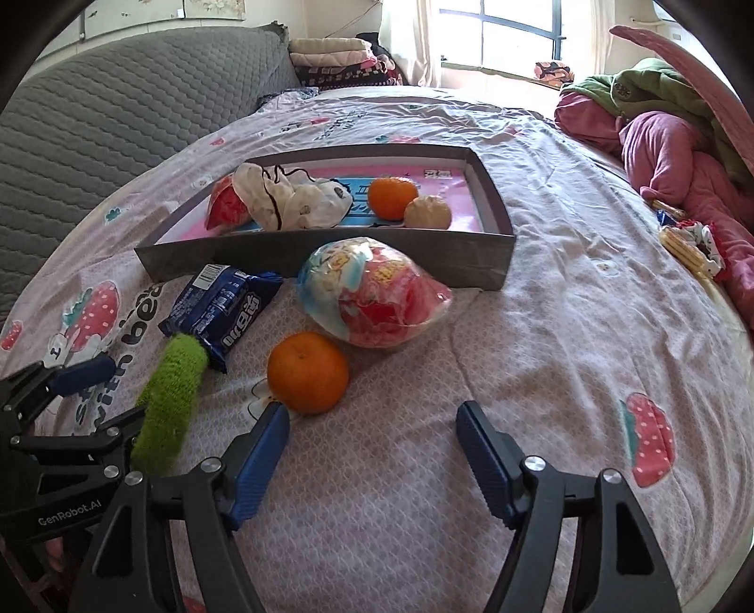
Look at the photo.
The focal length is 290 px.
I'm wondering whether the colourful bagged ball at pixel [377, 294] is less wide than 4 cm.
no
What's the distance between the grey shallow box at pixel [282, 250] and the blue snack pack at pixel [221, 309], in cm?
5.4 cm
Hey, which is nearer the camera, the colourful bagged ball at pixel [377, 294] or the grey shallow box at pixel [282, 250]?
The colourful bagged ball sits closer.
